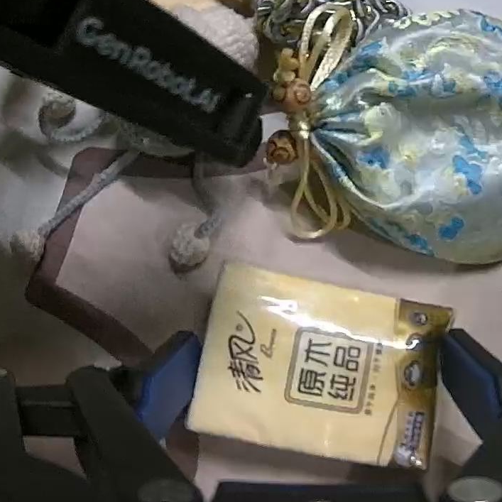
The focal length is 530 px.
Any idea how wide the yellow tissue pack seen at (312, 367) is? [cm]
6.1
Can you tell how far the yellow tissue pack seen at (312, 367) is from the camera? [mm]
131
